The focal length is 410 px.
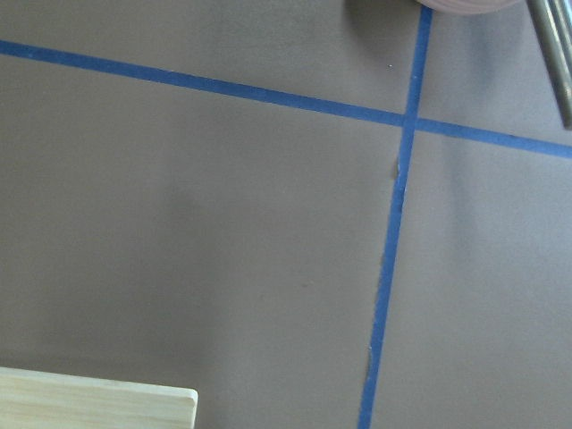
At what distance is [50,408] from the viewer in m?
0.282

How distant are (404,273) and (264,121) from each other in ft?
0.525

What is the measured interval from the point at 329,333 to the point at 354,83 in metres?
0.195

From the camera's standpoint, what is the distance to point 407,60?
328mm

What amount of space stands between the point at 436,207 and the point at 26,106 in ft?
1.046

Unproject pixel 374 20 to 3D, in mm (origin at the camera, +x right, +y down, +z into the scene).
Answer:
(69, -153, 327)

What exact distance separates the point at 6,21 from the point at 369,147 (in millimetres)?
287

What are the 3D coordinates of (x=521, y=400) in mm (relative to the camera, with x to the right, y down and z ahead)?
(187, 150, 328)

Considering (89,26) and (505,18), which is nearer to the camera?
(89,26)

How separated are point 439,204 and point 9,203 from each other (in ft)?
1.059

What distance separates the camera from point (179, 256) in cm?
30.8

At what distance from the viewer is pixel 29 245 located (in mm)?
299

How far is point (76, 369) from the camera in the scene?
0.978ft

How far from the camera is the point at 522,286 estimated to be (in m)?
0.331

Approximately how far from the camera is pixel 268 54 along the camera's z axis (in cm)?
31.8

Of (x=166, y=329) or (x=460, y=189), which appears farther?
(x=460, y=189)

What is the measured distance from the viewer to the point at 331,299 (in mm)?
317

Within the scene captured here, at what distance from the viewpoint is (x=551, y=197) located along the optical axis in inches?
13.24

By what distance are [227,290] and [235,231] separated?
45 mm

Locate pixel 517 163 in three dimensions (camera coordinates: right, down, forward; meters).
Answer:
(0.187, -0.041, 0.334)
